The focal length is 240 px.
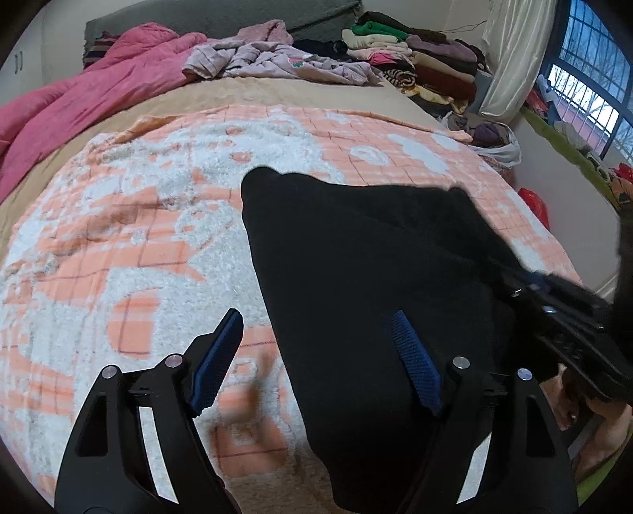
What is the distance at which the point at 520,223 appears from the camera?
0.318m

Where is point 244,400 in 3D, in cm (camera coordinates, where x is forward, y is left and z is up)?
(13.0, 4.6, -9.5)

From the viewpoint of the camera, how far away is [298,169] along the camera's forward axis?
0.287 meters

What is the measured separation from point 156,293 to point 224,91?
58.0cm

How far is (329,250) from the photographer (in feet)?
0.514

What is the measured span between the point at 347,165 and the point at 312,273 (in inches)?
8.41

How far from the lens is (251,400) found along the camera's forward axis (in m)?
0.131

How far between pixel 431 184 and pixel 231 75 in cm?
73.3

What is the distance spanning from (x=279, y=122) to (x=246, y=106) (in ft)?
0.413

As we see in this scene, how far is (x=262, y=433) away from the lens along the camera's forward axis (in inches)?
4.66

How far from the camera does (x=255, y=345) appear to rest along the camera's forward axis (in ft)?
0.508

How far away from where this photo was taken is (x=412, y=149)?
0.403 meters

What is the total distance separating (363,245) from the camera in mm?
162

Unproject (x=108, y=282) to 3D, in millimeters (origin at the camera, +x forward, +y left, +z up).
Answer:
(154, 180, -26)

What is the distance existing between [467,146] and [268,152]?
0.531 meters

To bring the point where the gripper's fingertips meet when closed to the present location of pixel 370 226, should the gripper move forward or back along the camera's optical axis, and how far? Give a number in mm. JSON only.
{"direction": "forward", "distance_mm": 43}

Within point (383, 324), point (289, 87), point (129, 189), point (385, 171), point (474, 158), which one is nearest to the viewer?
point (383, 324)

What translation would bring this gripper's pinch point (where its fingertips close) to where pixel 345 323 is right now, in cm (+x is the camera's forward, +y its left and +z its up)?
(0.3, -1.7, -0.6)

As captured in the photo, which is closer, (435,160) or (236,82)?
(435,160)

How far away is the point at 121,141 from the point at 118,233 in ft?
0.808

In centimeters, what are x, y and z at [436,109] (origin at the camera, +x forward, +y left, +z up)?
(124.9, -78.3, 92.9)

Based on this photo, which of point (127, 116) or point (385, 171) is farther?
point (127, 116)

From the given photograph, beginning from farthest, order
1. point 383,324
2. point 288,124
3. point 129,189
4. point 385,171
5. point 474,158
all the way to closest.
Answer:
point 474,158
point 288,124
point 385,171
point 129,189
point 383,324

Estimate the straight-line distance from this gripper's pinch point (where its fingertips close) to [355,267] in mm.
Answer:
42

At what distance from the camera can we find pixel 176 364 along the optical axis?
66 mm

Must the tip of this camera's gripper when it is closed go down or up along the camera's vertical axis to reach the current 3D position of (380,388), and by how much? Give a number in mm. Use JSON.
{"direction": "down", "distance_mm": 37}

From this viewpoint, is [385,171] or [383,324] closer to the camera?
[383,324]
